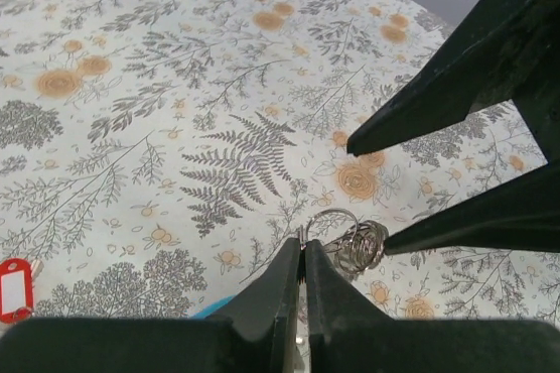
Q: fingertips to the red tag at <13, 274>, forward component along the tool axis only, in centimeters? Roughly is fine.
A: Around 5 centimeters to go.
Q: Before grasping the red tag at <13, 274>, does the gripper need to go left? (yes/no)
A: yes
